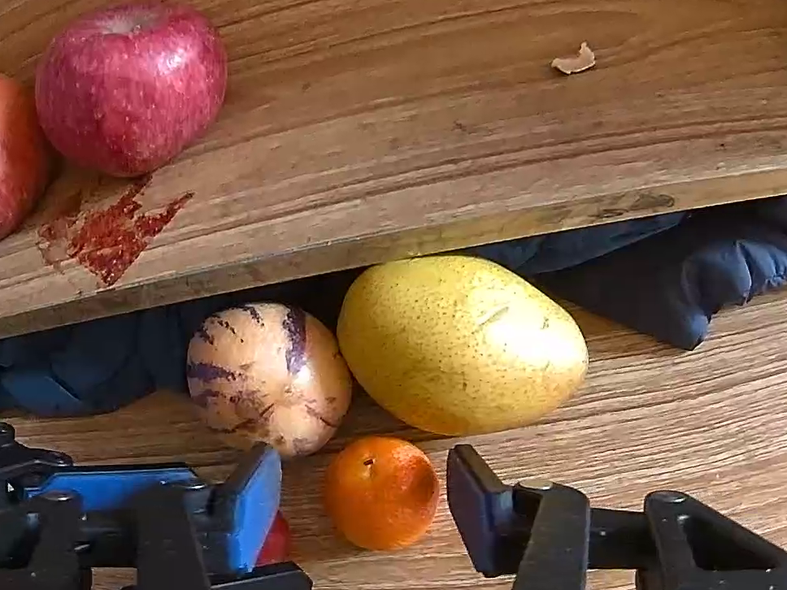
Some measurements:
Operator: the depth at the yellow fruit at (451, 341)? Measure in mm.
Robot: The camera is 158 millimetres from the yellow fruit at (451, 341).
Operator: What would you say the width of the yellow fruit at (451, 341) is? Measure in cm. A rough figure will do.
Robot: Close to 7 centimetres.
